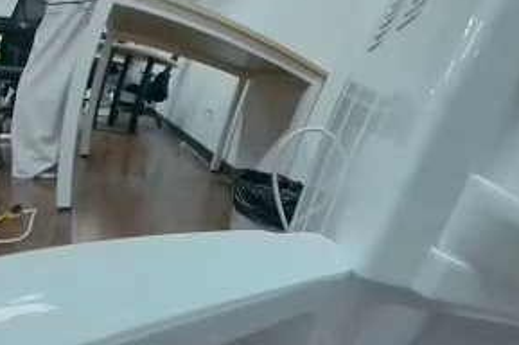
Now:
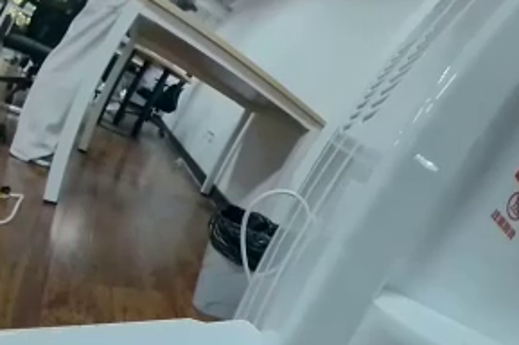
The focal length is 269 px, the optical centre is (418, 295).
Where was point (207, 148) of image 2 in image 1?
[208, 125]
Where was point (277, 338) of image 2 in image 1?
[367, 231]
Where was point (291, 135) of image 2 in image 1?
[293, 93]
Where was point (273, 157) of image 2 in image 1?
[278, 119]
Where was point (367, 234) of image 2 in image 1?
[462, 100]
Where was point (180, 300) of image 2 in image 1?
hidden
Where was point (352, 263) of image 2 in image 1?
[449, 132]
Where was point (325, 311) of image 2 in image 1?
[422, 190]
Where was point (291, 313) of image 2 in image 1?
[383, 198]
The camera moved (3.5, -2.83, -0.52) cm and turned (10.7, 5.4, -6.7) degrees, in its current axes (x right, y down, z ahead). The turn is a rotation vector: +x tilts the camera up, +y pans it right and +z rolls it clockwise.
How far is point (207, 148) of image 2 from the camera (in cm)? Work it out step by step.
Same point in image 1: (208, 125)
Lens distortion: too large to triangulate
Depth ≈ 139.4 cm
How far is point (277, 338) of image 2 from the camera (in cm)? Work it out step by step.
Same point in image 1: (367, 231)
Lens distortion: too large to triangulate
Depth ≈ 11.3 cm
